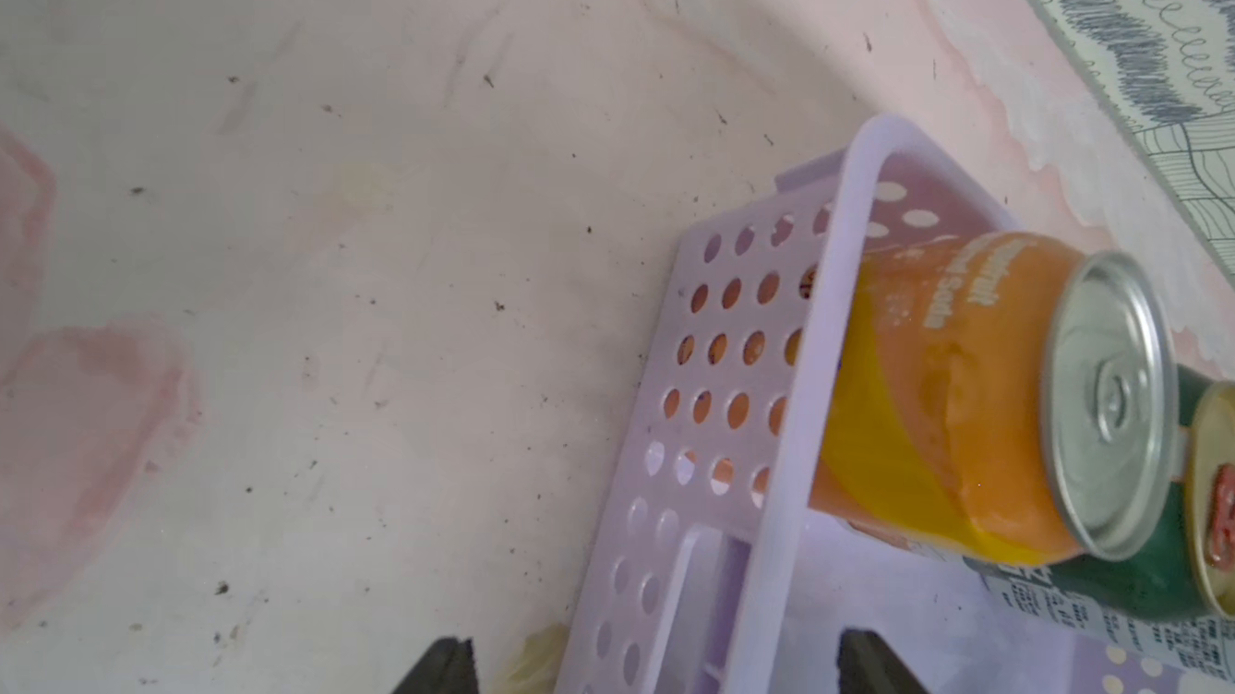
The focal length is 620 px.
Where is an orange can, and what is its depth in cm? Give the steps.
Position in the image: (996, 446)
Opposite edges: (976, 558), (1042, 235)
Size in the image = sqrt((1042 - 976)**2 + (558 - 235)**2) = 330 px
Actual size ~ 6.0 cm
Depth = focal length * actual size / size in the image = 620 * 6.0 / 330 = 11.3 cm
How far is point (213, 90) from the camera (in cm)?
13.9
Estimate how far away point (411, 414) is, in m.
0.159
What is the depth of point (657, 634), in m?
0.143
